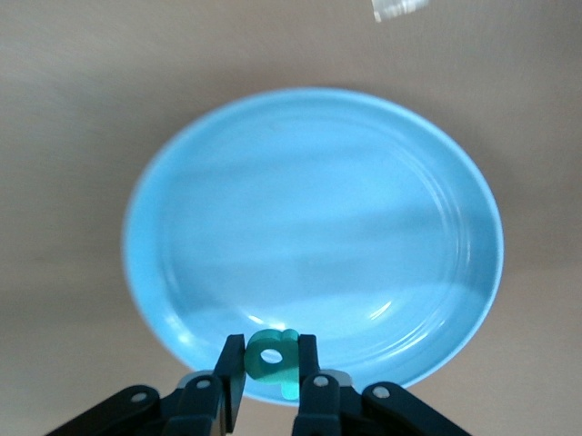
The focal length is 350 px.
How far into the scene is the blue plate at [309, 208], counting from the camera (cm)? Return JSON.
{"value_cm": 18.9}
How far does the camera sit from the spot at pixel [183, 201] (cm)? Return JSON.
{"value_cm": 18.3}
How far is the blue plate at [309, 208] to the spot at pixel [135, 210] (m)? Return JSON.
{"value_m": 0.087}
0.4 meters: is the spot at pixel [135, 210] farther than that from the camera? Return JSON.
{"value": false}
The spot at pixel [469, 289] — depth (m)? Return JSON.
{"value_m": 0.193}
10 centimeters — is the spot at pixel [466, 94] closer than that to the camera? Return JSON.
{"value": false}
